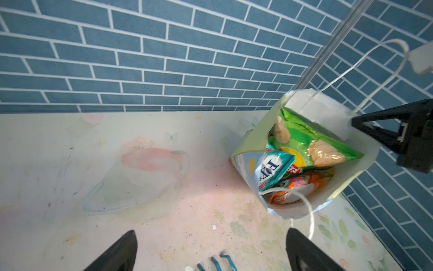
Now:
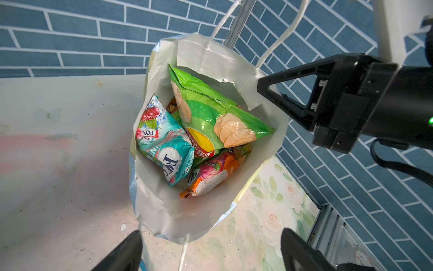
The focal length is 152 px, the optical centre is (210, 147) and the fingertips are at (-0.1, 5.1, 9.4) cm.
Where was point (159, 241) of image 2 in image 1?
[238, 248]
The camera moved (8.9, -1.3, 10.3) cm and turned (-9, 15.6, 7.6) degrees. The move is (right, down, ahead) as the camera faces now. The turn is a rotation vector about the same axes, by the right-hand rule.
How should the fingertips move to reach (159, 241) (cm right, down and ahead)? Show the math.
In image 1: (238, 248)
Lens distortion: small
Corrected for the turn = (238, 248) rotated by (9, -15.6, -7.6) degrees = (206, 213)
Disparity in x = 206 - 159 = 47 px
Pixels from centre = 206 - 210 = -4 px
Depth = (focal length * move right - pixels from centre * move ahead) / disparity = (152 * 8.9 - (-4) * 10.3) / 47 = (1352.8 - (-41.2)) / 47 = 1394 / 47 = 29.7 cm
Right of the camera: about -10.0 cm
Down from the camera: about 17.1 cm
Offset = (right, down, depth) - fingertips = (-10.0, 17.1, 29.7) - (-0.1, 5.1, 9.4) = (-9.9, 12.0, 20.3) cm
Between the fingers? no
